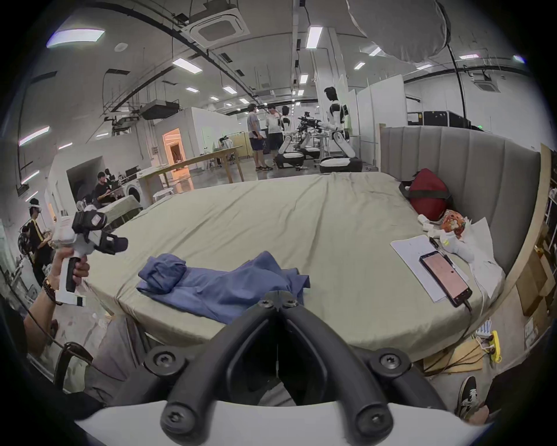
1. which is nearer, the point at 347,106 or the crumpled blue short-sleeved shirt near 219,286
the crumpled blue short-sleeved shirt near 219,286
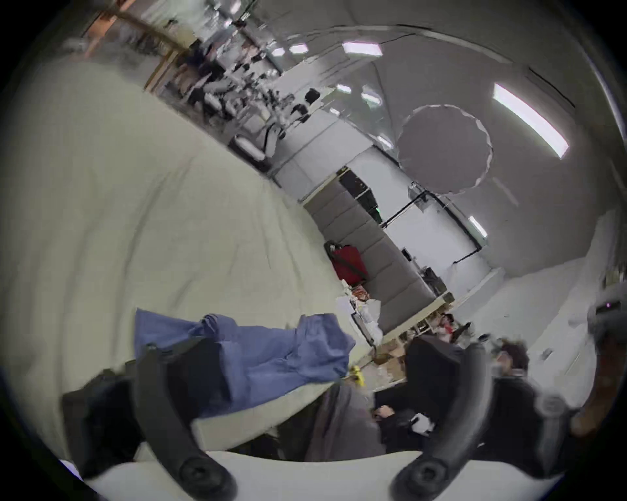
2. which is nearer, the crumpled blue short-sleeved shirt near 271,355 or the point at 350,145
the crumpled blue short-sleeved shirt near 271,355
